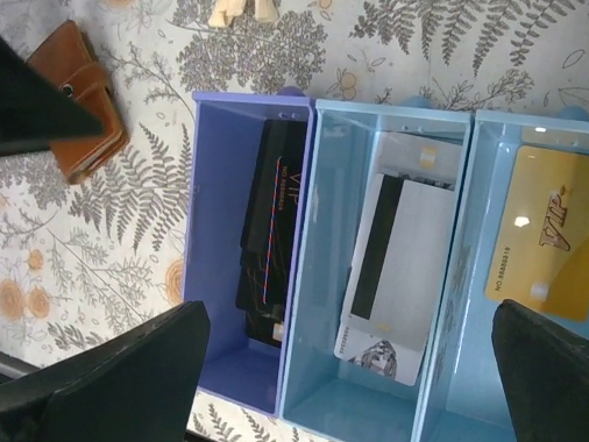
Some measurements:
Horizontally, the leather cover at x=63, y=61 is offset from the gripper to the left.
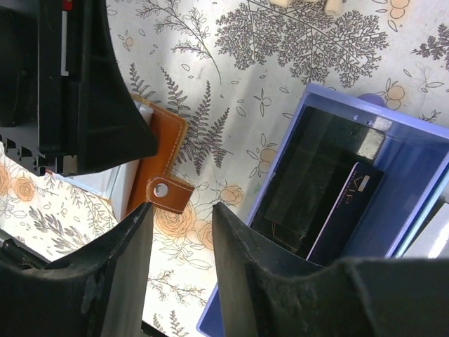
Horizontally, the black card at x=358, y=189 is offset from the gripper to the right.
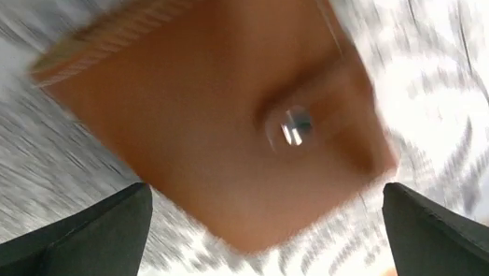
Horizontally, the card holder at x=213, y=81 is offset from the gripper to the left.
